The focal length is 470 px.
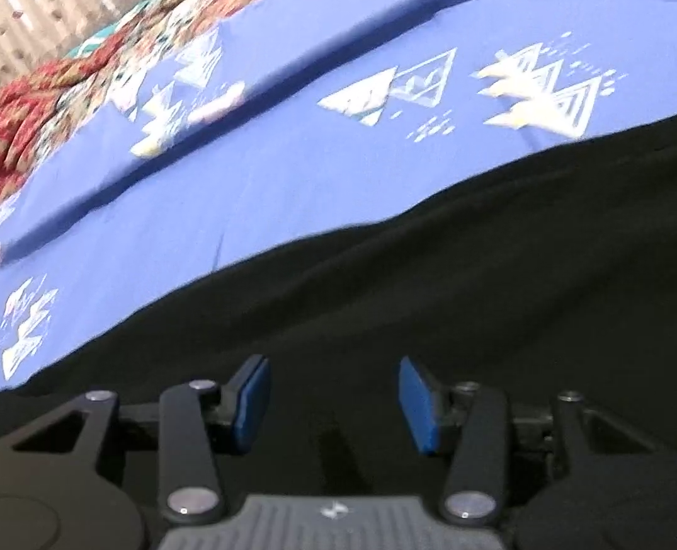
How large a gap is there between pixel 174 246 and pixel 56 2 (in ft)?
3.858

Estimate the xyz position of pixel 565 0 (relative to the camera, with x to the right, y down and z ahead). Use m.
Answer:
(0.214, -0.258, 0.349)

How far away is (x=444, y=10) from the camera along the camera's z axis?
1.422 ft

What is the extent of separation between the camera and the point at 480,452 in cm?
7.1

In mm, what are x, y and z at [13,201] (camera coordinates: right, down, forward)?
(-658, -143, 777)

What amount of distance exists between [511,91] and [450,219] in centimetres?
16.7

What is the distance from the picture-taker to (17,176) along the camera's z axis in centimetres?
85.8

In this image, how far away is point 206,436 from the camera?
75 mm

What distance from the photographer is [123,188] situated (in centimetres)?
59.3

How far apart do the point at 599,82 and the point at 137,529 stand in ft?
1.128

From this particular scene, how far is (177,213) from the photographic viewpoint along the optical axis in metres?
0.489

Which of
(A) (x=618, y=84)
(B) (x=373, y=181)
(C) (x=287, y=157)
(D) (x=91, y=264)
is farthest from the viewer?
(D) (x=91, y=264)

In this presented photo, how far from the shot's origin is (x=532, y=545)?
4.9 centimetres

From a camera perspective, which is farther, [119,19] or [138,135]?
[119,19]

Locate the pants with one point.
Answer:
[531,253]

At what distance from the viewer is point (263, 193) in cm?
41.5

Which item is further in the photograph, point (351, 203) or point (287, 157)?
point (287, 157)

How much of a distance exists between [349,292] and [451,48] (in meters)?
0.301
